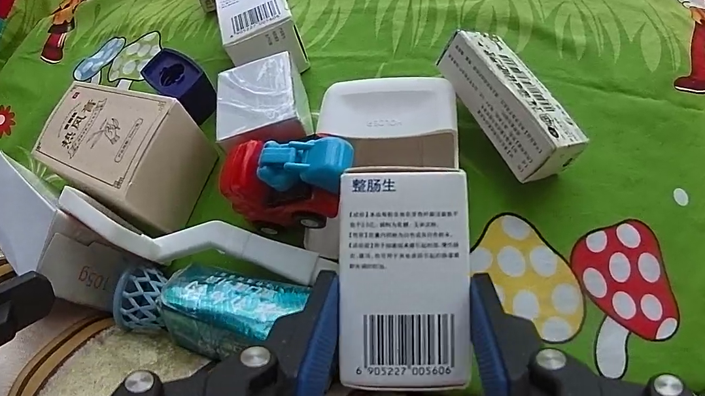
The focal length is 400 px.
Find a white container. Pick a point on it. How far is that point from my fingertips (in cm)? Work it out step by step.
Where the fingertips would meet: at (409, 287), depth ~ 12.9 cm
White container: at (390, 123), depth ~ 17.0 cm
Ahead = object depth - fingertip depth = 17.0 - 12.9 = 4.1 cm
Right of the fingertips ~ -0.7 cm
Down from the fingertips ~ -5.9 cm
Total distance = sqrt(ahead**2 + right**2 + down**2) = sqrt(4.1**2 + (-0.7)**2 + (-5.9)**2) = 7.2 cm
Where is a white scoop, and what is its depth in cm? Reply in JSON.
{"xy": [204, 244], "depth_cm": 14.7}
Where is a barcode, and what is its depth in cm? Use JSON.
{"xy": [409, 341], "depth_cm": 10.9}
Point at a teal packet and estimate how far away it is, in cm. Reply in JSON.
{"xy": [230, 300], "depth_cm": 13.1}
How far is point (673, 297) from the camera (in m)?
0.148
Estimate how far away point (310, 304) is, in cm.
9.9
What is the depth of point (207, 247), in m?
0.149
